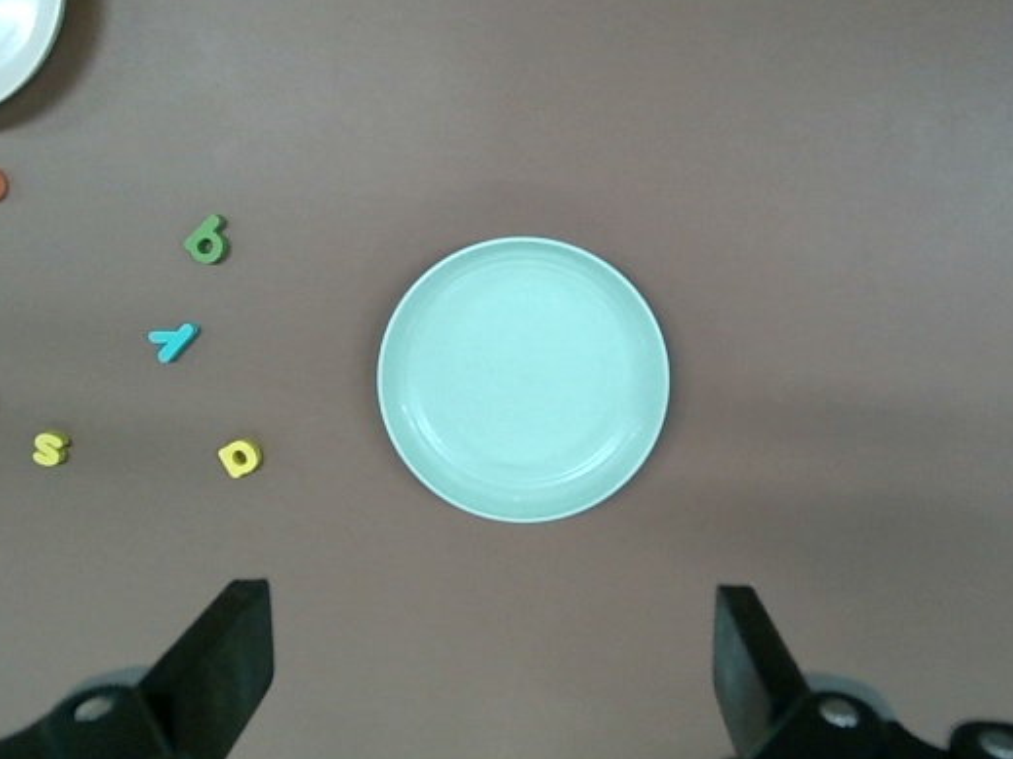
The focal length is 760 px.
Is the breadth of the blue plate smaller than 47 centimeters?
Yes.
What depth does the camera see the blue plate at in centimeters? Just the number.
53.4
